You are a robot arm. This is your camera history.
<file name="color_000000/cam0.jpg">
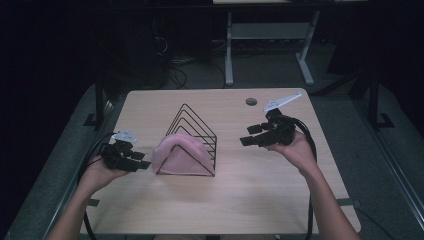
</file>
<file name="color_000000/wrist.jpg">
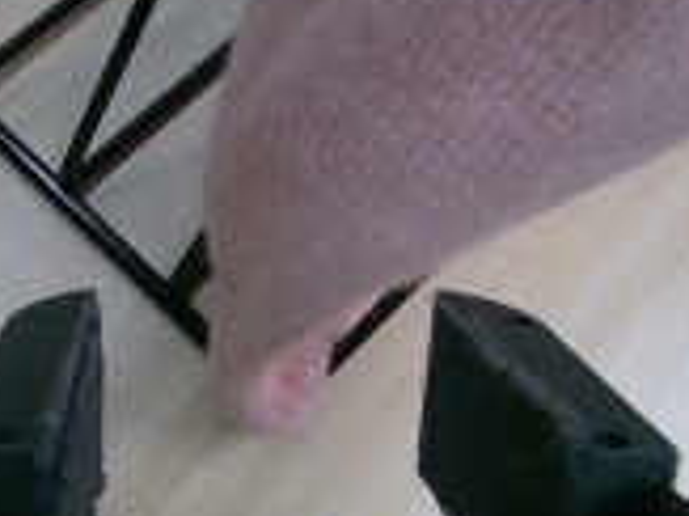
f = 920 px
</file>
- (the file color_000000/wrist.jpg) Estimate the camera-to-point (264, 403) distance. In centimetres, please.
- 15.6 cm
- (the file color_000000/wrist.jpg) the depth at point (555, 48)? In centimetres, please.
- 8.6 cm
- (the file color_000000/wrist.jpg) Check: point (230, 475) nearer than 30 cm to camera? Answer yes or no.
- yes
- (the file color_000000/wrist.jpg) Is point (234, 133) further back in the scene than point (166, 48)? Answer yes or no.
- no
